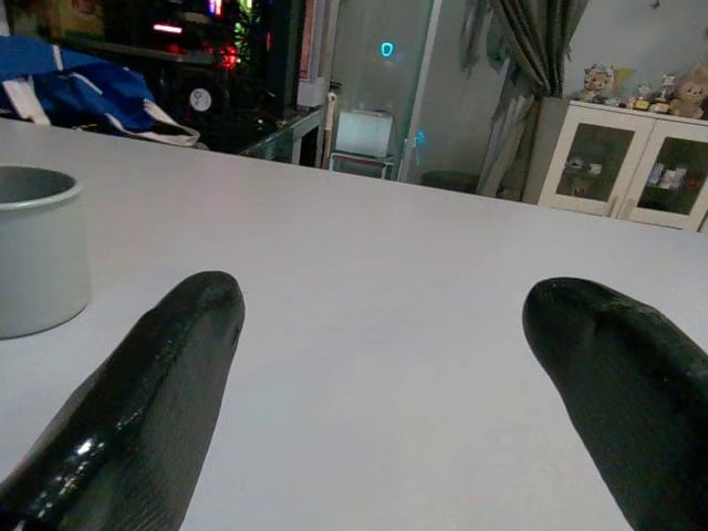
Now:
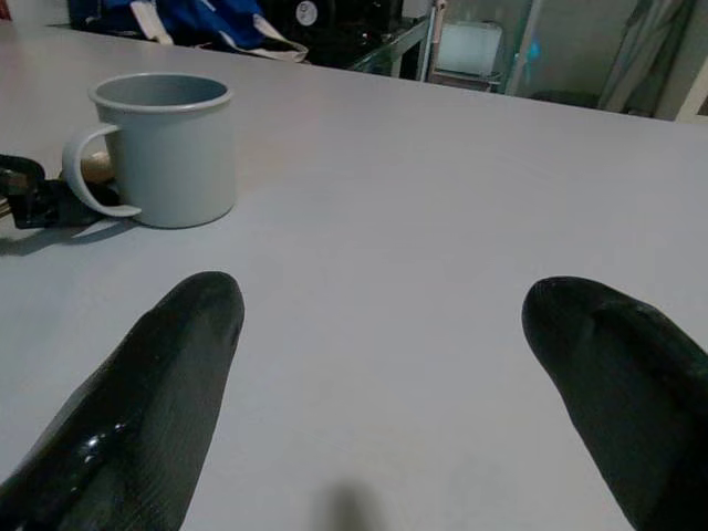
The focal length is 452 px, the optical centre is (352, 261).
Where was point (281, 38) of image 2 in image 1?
[173, 122]
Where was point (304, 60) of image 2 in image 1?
[197, 144]
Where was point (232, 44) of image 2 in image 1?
[120, 127]
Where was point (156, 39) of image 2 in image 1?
[31, 119]
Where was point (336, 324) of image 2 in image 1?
hidden
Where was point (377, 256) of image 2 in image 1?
[252, 352]
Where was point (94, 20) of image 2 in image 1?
out of view
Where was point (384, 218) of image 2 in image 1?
[263, 309]
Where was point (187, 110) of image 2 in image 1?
[29, 206]
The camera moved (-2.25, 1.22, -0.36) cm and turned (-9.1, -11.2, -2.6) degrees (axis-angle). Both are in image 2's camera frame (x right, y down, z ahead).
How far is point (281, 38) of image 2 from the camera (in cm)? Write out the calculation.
Match in image 1: (173, 122)
Lens distortion: small
Without the rotation = (173, 122) rotated by (9.1, 11.2, 2.6) degrees = (269, 43)
Disparity in x = 269 - 281 = -12 px
Pixels from centre = 269 - 352 = -83 px
Depth = (focal length * move right - pixels from centre * move ahead) / disparity = (452 * (-2.25) - (-83) * (-0.36)) / (-12) = (-1017 - 29.88) / (-12) = -1046.88 / (-12) = 87.2 cm
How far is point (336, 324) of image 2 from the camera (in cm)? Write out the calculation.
Match in image 1: hidden, so can't triangulate
Estimated depth: about 22.6 cm
